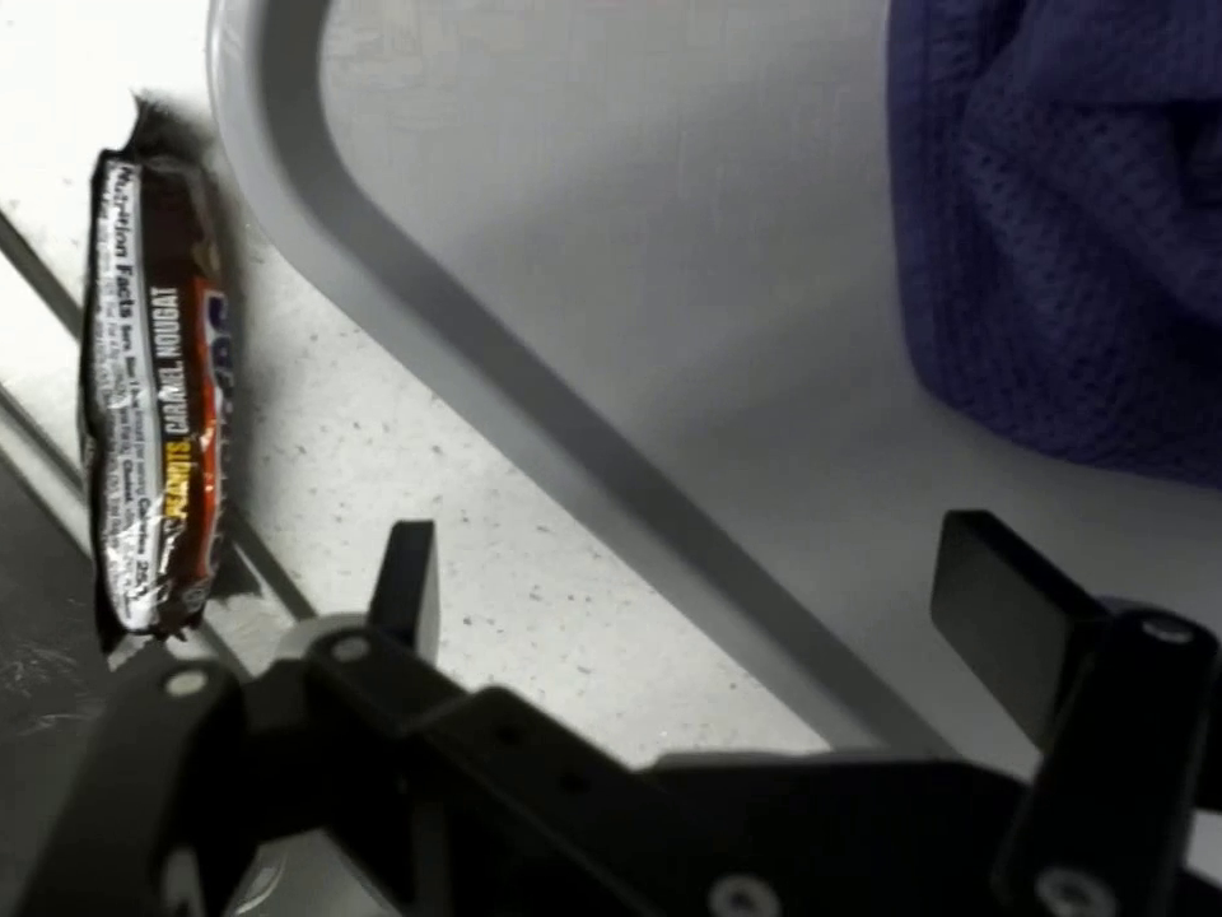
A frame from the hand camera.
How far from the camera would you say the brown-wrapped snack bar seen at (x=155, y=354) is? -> 21 cm.
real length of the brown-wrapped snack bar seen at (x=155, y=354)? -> 13 cm.
